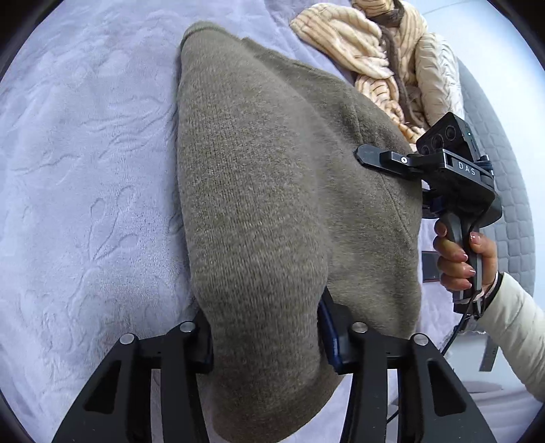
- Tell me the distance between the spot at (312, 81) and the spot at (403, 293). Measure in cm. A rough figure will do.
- Measured in 3D, the distance from the spot at (312, 81) to the spot at (403, 293) is 20 centimeters.
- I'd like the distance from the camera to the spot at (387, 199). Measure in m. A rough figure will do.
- From the lens, the spot at (387, 199) is about 0.15 meters away.
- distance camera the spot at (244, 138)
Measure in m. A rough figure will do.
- Relative to the camera, the spot at (244, 138) sits at a depth of 0.09 meters.
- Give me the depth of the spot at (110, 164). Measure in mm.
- The spot at (110, 164) is at a depth of 80 millimeters.
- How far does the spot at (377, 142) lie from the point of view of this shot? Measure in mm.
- Along the camera's viewing axis, the spot at (377, 142) is 156 millimeters out.
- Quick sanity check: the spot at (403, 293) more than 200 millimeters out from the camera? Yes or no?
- No
